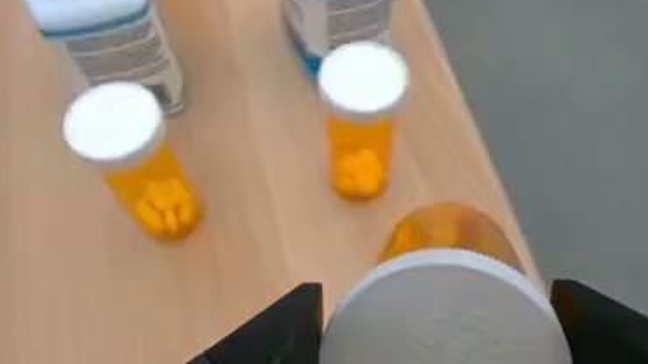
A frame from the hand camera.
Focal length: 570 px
What width must the gripper clear to close on the white cap at (112, 117)? Roughly is fine.
=> 27 mm.
